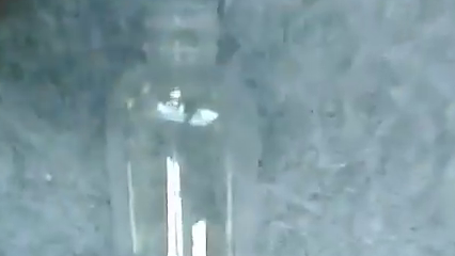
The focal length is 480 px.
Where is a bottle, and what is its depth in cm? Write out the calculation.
Location: (184, 146)
Edge pixels: (111, 197), (256, 197)
Size in the image = 256 − 111 = 145 px
Physical size ≈ 4.9 cm
Distance from the camera = focal length × physical size ÷ size in the image = 480 × 4.9 ÷ 145 = 16.2 cm
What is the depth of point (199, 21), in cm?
14.3
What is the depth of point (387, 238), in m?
0.167
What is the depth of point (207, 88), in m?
0.150
